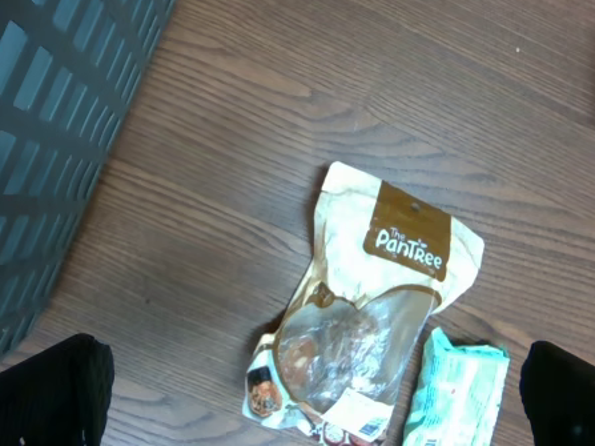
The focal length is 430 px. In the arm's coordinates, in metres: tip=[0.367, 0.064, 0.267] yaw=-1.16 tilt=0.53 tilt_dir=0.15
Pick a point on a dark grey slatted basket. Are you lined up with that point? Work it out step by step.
Dark grey slatted basket: at (20, 44)
Where the gripper would land: (263, 263)
Gap right in the image ≈ -0.102 m
Gap up in the image ≈ 0.099 m
Image right, in the arm's axes = (cos(yaw), sin(yaw)) = (cos(-1.16), sin(-1.16)) = (0.399, -0.917)
Image up, in the arm's axes = (-sin(yaw), cos(yaw)) = (0.917, 0.399)
Move = gap right · image right + gap up · image up = -0.102 · (0.399, -0.917) + 0.099 · (0.917, 0.399) = (0.050, 0.133) m
New position = tip + move = (0.367, 0.064) + (0.050, 0.133) = (0.417, 0.197) m
Distance to move = √(0.050² + 0.133²) = 0.142 m
Lined up (within 0.02 m)? 0.142 ≥ 0.02, so no
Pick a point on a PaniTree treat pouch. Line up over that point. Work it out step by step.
PaniTree treat pouch: at (396, 261)
Where the gripper would land: (263, 263)
Gap right in the image ≈ 0.099 m
Gap up in the image ≈ 0.006 m
Image right, in the arm's axes = (cos(yaw), sin(yaw)) = (cos(-1.16), sin(-1.16)) = (0.399, -0.917)
Image up, in the arm's axes = (-sin(yaw), cos(yaw)) = (0.917, 0.399)
Move = gap right · image right + gap up · image up = 0.099 · (0.399, -0.917) + 0.006 · (0.917, 0.399) = (0.045, -0.088) m
New position = tip + move = (0.367, 0.064) + (0.045, -0.088) = (0.412, -0.024) m
Distance to move = √(0.045² + (-0.088)²) = 0.099 m
Lined up before moving (within 0.02 m)? 0.099 ≥ 0.02, so no
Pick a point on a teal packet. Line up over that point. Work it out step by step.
Teal packet: at (454, 410)
Where the gripper would land: (263, 263)
Gap right in the image ≈ 0.158 m
Gap up in the image ≈ -0.120 m
Image right, in the arm's axes = (cos(yaw), sin(yaw)) = (cos(-1.16), sin(-1.16)) = (0.399, -0.917)
Image up, in the arm's axes = (-sin(yaw), cos(yaw)) = (0.917, 0.399)
Move = gap right · image right + gap up · image up = 0.158 · (0.399, -0.917) + (-0.120) · (0.917, 0.399) = (-0.047, -0.193) m
New position = tip + move = (0.367, 0.064) + (-0.047, -0.193) = (0.320, -0.129) m
Distance to move = √((-0.047)² + (-0.193)²) = 0.199 m
Lined up before moving (within 0.02 m)? 0.199 ≥ 0.02, so no
